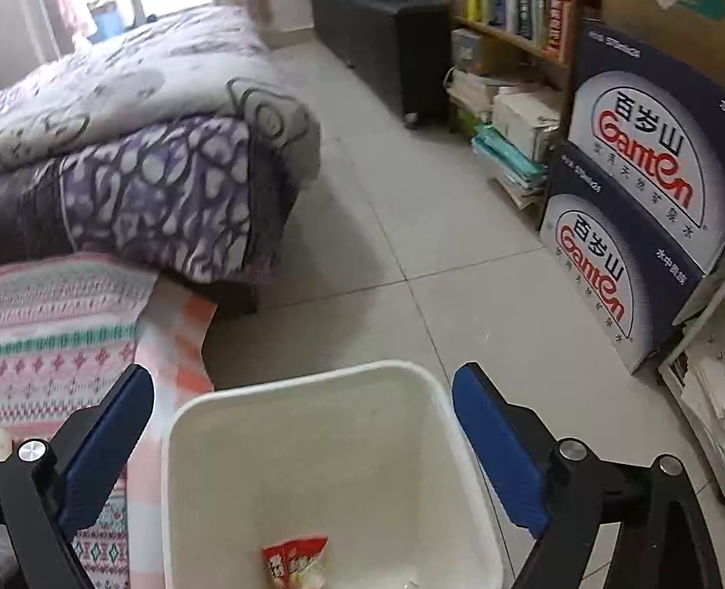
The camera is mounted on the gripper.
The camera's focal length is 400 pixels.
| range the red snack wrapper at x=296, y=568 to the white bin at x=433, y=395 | 10 in. |
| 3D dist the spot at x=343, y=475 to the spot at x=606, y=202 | 22 in. |
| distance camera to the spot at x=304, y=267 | 30 in. |
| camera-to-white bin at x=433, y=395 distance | 12 in. |
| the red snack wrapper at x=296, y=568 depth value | 14 in. |
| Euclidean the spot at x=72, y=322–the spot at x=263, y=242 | 11 in. |
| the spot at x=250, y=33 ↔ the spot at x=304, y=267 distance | 24 in. |
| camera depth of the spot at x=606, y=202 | 22 in. |
